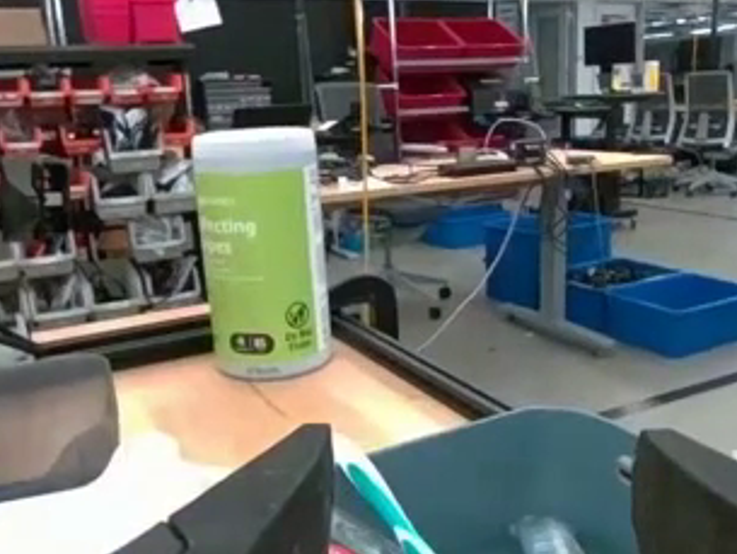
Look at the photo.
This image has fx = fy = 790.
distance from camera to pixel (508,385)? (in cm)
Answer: 273.0 cm
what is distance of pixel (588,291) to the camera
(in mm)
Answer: 3227 mm
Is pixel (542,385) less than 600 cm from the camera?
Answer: yep
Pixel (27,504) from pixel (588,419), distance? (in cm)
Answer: 28.4 cm
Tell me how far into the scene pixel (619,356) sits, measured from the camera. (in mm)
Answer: 2910 mm
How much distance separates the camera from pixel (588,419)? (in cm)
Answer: 38.3 cm
